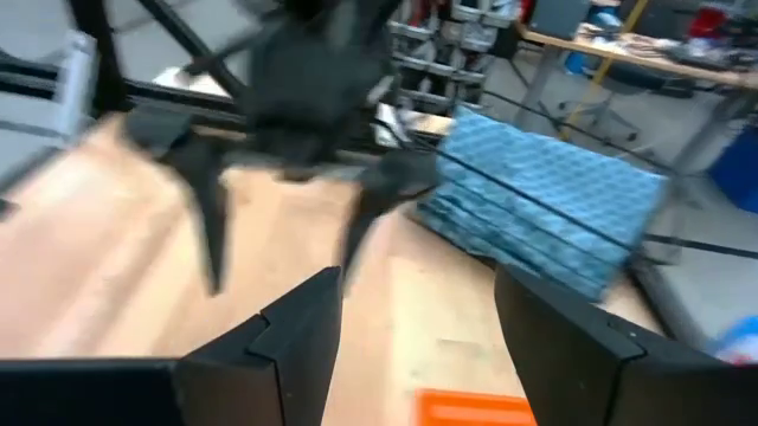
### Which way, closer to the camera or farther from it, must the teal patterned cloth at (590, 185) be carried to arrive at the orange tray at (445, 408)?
closer

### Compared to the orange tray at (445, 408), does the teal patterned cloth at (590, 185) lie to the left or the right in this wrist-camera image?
right

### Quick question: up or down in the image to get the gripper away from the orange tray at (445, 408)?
up

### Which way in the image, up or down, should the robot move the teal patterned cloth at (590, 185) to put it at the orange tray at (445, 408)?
down

